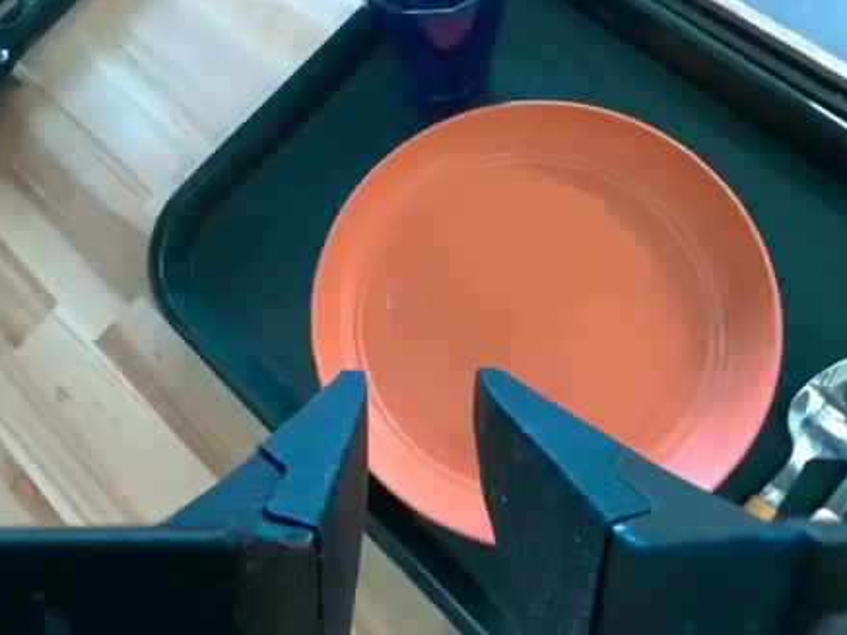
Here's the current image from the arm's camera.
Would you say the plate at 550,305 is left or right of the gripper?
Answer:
Right, that's it.
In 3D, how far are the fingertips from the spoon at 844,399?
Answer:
Something like 337 millimeters.
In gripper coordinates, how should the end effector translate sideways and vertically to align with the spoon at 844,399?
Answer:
Move 246 millimeters right and 118 millimeters down.
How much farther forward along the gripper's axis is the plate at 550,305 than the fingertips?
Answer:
251 millimeters ahead.
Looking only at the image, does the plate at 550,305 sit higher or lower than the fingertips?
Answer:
The plate at 550,305 is higher in the image.
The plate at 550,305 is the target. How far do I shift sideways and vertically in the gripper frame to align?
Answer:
You'd move 98 millimeters right and 86 millimeters down.
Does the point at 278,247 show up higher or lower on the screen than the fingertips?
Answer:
The point at 278,247 is higher in the photo.
